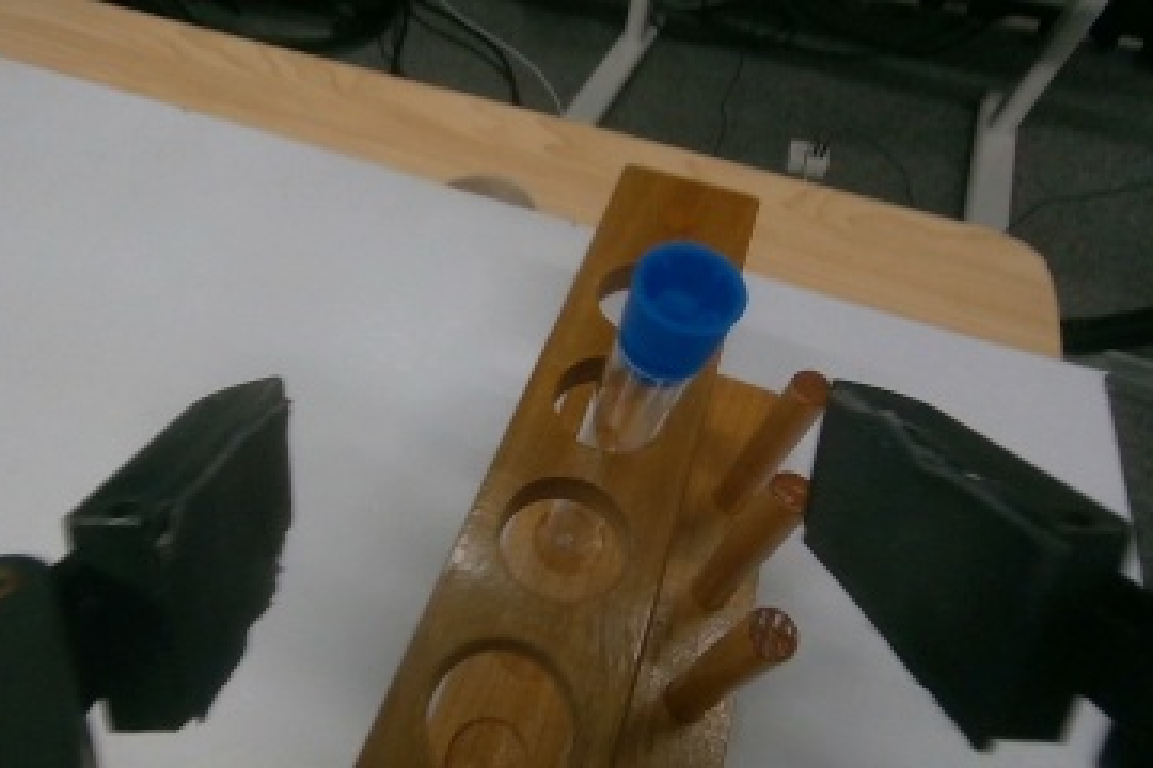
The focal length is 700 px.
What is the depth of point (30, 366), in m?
0.246
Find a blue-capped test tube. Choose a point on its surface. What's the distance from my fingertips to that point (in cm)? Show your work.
Where the fingertips would meet: pixel (534, 423), depth ≈ 11.2 cm
Blue-capped test tube: pixel (686, 296), depth ≈ 10.1 cm
Ahead = object depth - fingertip depth = 10.1 - 11.2 = -1.1 cm
Right of the fingertips ≈ 2.1 cm
Down from the fingertips ≈ -1.9 cm
Distance = √(ahead² + right² + down²) = √((-1.1)² + 2.1² + (-1.9)²) = 3.0 cm
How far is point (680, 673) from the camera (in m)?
0.173
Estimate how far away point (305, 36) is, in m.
1.511
